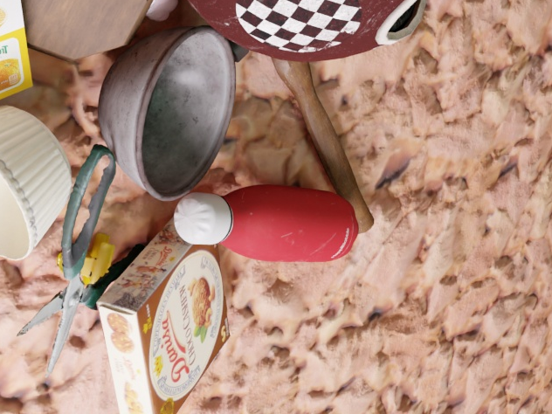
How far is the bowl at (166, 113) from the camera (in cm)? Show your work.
Edge pixels: (168, 29), (168, 200)
Physical size across the line of sight ~ 14.1 cm
Size in the image = 200 - 29 = 171 px
Focal length ~ 800 px
Depth = focal length * physical size / size in the image = 800 * 14.1 / 171 = 66.0 cm
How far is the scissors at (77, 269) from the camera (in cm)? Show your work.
Edge pixels: (95, 145), (24, 334)
Physical size across the line of sight ~ 16.6 cm
Size in the image = sqrt((95 - 24)**2 + (334 - 145)**2) = 202 px
Depth = focal length * physical size / size in the image = 800 * 16.6 / 202 = 65.7 cm
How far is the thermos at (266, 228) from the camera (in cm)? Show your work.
Edge pixels: (173, 224), (359, 224)
Physical size across the line of sight ~ 17.4 cm
Size in the image = 359 - 173 = 186 px
Depth = focal length * physical size / size in the image = 800 * 17.4 / 186 = 74.8 cm
